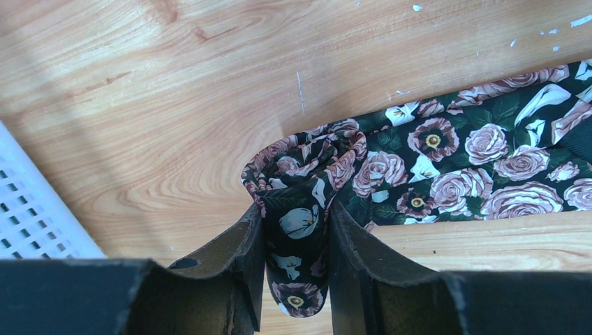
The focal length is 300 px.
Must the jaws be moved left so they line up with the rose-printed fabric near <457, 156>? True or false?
False

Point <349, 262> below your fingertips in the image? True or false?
True

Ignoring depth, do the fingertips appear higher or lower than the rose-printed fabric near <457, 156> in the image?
Lower

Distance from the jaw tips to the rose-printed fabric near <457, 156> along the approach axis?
2.2cm

